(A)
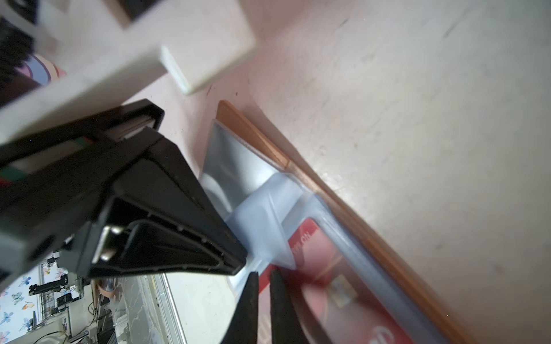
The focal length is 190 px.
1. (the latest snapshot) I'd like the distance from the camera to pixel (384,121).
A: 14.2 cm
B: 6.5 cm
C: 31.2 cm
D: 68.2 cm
B
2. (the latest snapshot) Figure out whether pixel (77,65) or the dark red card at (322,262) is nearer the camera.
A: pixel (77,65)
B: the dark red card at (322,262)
A
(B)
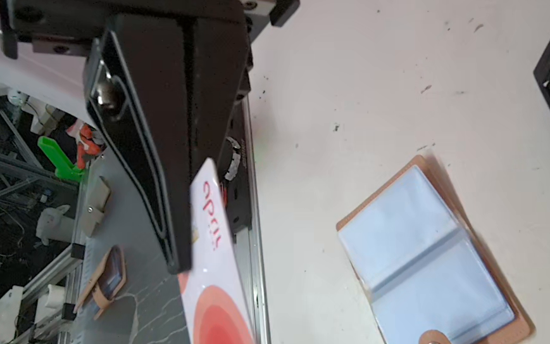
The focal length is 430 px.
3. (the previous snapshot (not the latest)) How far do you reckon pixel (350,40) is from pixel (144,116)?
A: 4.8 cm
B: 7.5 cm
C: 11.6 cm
C
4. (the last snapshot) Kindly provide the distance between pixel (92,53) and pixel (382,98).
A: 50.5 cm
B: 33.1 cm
B
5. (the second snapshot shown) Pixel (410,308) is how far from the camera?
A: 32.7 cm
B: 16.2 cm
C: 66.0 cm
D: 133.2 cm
A
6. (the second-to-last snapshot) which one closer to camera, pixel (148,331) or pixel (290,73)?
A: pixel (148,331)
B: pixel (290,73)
B
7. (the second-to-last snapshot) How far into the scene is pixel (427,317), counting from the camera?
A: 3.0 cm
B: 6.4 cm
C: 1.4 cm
B
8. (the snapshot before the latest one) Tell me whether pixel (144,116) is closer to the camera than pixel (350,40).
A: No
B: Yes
A
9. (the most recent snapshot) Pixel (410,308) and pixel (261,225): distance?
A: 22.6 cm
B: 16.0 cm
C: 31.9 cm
A
